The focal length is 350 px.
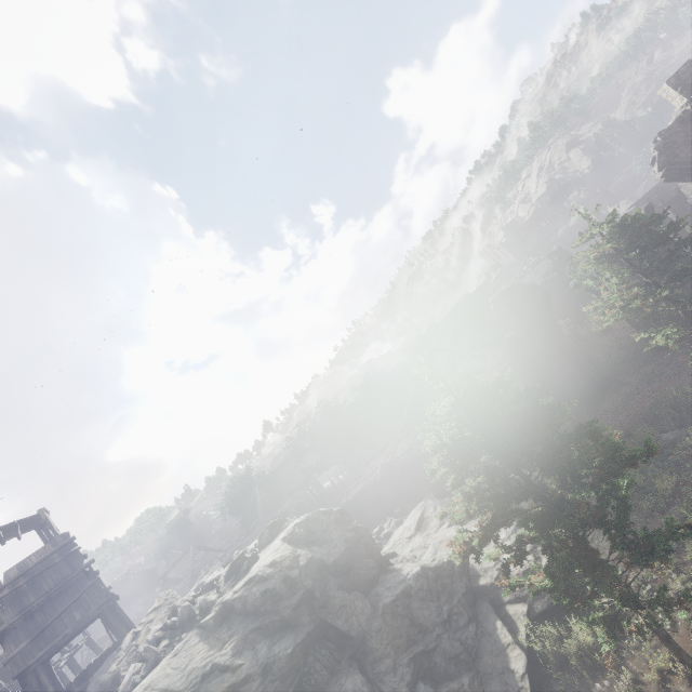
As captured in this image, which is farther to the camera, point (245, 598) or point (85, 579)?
point (85, 579)

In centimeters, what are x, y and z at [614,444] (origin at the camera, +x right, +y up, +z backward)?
(519, -191, -668)

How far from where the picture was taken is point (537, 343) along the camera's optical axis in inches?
865

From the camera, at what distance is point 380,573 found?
545 inches

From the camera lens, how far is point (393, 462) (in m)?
23.0

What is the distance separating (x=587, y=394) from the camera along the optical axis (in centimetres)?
2138

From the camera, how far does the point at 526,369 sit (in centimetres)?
2269

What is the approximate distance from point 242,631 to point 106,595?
435 inches

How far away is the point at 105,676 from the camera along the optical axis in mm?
13109

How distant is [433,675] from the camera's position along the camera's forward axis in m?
9.82

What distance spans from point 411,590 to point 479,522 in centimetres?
566

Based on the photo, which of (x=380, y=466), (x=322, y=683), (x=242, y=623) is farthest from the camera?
(x=380, y=466)

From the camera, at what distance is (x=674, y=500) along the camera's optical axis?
10.9m

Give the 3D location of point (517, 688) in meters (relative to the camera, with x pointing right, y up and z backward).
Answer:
(4.21, -8.40, -8.49)

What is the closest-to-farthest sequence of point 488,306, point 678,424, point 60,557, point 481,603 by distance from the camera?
point 481,603 → point 678,424 → point 60,557 → point 488,306

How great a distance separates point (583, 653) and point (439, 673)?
12.5 feet

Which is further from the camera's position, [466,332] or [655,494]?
[466,332]

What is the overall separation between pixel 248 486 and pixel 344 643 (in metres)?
44.3

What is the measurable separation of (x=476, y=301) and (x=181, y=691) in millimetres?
41043

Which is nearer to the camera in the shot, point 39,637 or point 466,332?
point 39,637

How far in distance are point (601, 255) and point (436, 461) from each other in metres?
11.9

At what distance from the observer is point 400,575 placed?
39.3 ft

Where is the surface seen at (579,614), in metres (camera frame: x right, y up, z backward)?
(6.60, -7.61, -9.80)
